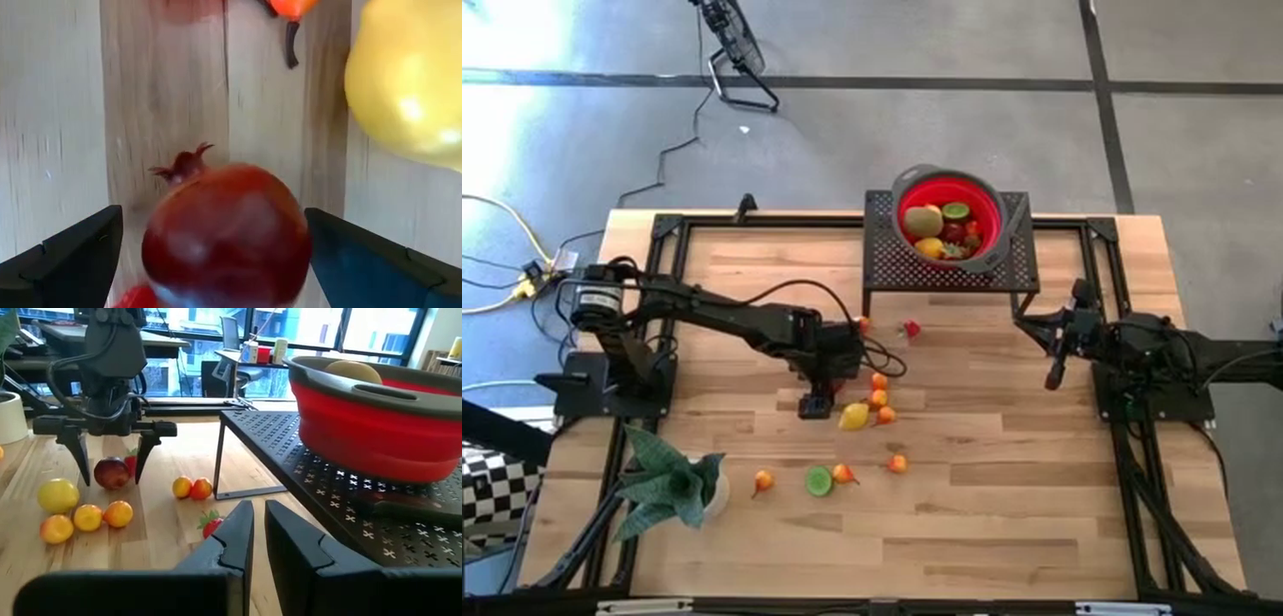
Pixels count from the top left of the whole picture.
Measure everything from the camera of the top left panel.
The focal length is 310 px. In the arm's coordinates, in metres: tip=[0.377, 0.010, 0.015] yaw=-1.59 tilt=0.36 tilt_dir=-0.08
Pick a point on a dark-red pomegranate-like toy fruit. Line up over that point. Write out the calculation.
Dark-red pomegranate-like toy fruit: pixel (225, 248)
Where the gripper would land: (215, 226)
Gap right in the image ≈ -0.001 m
Gap up in the image ≈ 0.000 m
Image right, in the arm's axes = (cos(yaw), sin(yaw)) = (cos(-1.59), sin(-1.59)) = (-0.019, -1.000)
Image up, in the arm's axes = (-sin(yaw), cos(yaw)) = (1.000, -0.019)
Move = gap right * image right + gap up * image up = -0.001 * (-0.019, -1.000) + 0.000 * (1.000, -0.019) = (0.000, 0.001) m
New position = tip + move = (0.377, 0.010) + (0.000, 0.001) = (0.377, 0.011) m
Distance to move = sqrt(0.000^2 + 0.001^2) = 0.001 m
Already lined up (within 0.02 m)? 0.001 < 0.02, so yes
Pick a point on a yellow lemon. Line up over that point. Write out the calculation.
Yellow lemon: pixel (422, 79)
Where the gripper would land: (215, 226)
Gap right in the image ≈ 0.050 m
Gap up in the image ≈ 0.042 m
Image right, in the arm's axes = (cos(yaw), sin(yaw)) = (cos(-1.59), sin(-1.59)) = (-0.019, -1.000)
Image up, in the arm's axes = (-sin(yaw), cos(yaw)) = (1.000, -0.019)
Move = gap right * image right + gap up * image up = 0.050 * (-0.019, -1.000) + 0.042 * (1.000, -0.019) = (0.041, -0.051) m
New position = tip + move = (0.377, 0.010) + (0.041, -0.051) = (0.418, -0.041) m
Distance to move = sqrt(0.041^2 + (-0.051)^2) = 0.065 m
Already lined up (within 0.02 m)? 0.065 >= 0.02, so no
